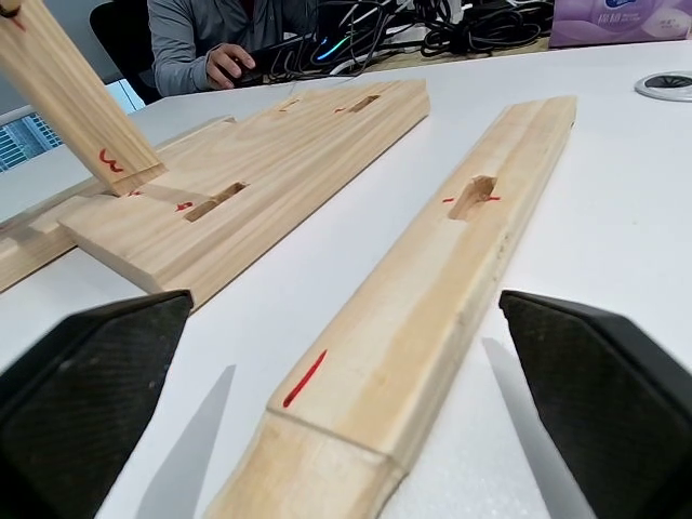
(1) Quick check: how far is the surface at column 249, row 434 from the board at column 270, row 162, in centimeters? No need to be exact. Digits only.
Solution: 16
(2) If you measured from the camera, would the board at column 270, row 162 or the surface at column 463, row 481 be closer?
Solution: surface at column 463, row 481
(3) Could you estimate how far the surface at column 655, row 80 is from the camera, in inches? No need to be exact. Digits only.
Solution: 9
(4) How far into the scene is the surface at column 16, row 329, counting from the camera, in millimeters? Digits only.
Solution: 177
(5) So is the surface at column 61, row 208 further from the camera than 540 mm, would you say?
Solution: No
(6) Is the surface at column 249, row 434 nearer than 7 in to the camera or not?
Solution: Yes
